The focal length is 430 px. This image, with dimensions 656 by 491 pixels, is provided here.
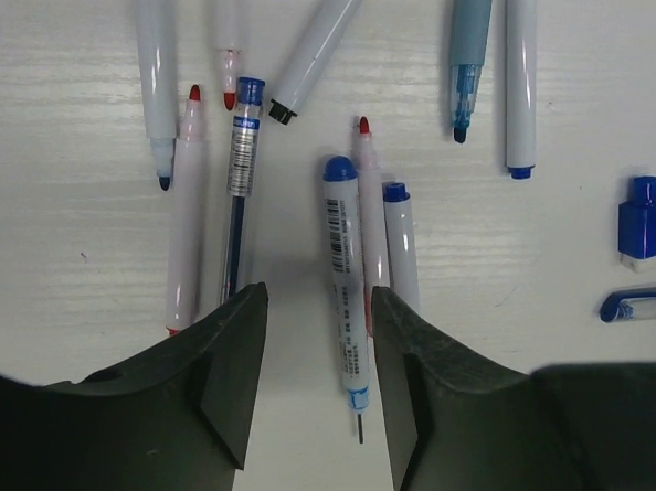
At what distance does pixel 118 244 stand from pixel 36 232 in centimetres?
2.5

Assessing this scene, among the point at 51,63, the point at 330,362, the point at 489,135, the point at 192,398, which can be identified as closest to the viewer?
the point at 192,398

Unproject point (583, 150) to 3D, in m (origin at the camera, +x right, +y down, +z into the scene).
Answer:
(0.100, -0.037, 0.166)

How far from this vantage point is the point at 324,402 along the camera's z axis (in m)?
0.185

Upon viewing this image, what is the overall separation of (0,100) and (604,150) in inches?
8.29

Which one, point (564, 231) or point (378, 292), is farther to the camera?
point (564, 231)

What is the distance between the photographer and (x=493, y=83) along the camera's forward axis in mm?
151

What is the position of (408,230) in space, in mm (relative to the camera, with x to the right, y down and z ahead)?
(30, -6, 161)

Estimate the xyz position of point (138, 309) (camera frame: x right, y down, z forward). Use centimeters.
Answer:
(-6.9, 2.3, 15.7)

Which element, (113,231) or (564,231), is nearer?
(113,231)

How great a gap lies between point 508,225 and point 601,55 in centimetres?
6.9

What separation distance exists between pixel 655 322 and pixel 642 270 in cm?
4.2

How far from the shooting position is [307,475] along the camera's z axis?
19.7 cm

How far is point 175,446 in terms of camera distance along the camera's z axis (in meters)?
0.071

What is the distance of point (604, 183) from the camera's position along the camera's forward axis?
0.172 metres

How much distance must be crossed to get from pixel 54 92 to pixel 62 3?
0.081 feet

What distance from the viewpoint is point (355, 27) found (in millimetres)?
137

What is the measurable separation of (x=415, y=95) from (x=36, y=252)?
0.139 m

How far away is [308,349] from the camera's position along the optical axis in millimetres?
175

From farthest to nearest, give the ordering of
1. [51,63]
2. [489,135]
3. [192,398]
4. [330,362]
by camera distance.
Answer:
[330,362]
[489,135]
[51,63]
[192,398]

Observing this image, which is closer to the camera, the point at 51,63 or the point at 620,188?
the point at 51,63

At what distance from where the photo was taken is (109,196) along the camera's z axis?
0.469 feet

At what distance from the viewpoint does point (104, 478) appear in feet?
0.184
